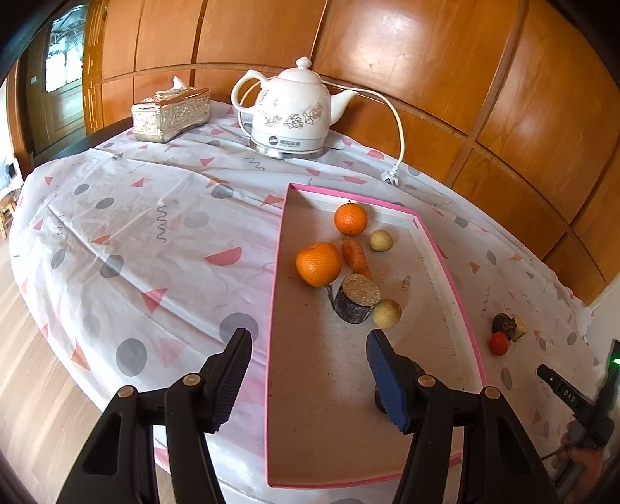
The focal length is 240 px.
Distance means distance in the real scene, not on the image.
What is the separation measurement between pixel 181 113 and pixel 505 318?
0.696 metres

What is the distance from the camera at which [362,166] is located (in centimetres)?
44.7

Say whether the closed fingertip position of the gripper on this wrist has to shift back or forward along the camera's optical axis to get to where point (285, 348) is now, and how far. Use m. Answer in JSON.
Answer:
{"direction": "forward", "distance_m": 0.044}

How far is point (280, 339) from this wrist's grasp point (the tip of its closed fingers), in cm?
5.6

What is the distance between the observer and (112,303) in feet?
0.518

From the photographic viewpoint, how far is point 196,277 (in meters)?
0.199

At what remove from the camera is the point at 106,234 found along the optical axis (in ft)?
0.669

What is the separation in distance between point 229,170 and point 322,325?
0.265m

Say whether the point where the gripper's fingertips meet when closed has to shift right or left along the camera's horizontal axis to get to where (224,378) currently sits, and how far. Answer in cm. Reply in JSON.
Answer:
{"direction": "left", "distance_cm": 2.8}

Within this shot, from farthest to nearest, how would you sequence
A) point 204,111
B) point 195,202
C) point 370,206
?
1. point 204,111
2. point 370,206
3. point 195,202

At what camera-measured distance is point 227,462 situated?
0.115 meters

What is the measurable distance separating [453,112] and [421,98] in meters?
0.074

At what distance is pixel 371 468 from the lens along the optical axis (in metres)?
0.122

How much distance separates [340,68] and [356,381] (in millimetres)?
563

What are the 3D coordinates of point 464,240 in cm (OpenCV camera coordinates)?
(28.2, -5.3, 36.0)

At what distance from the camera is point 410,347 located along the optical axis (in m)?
0.197

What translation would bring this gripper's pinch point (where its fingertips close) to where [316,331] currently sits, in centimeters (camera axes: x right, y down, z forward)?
(0.7, 1.6, 5.9)

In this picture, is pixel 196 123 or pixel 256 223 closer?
pixel 256 223

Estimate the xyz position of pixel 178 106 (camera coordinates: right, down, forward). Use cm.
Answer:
(-27.7, -34.8, 36.1)

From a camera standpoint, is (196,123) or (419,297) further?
(196,123)

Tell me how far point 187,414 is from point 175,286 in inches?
6.30

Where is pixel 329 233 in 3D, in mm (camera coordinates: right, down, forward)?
(25, -42, 274)

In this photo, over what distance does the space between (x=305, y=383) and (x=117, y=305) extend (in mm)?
174

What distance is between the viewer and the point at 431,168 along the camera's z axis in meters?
0.452

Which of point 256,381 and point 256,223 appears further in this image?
point 256,223

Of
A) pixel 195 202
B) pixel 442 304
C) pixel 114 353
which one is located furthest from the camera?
pixel 195 202

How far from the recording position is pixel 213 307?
185 millimetres
